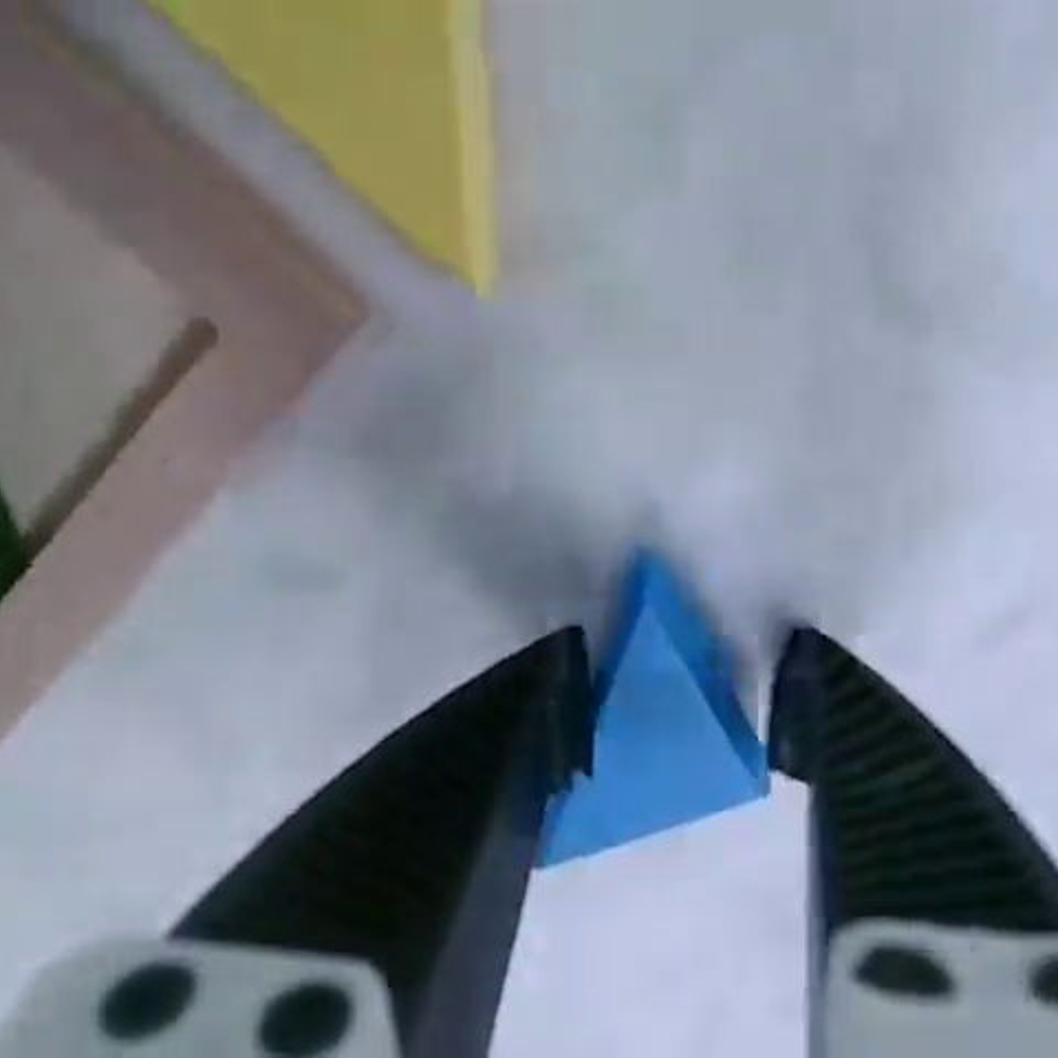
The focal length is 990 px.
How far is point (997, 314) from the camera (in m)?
0.105
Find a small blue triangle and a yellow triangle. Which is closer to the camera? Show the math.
Small blue triangle: at (677, 754), depth ≈ 12.0 cm
Yellow triangle: at (380, 82), depth ≈ 9.0 cm
Compare the depths: 9.0 < 12.0
Closer: yellow triangle
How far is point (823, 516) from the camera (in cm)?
11.6
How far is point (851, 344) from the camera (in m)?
0.107
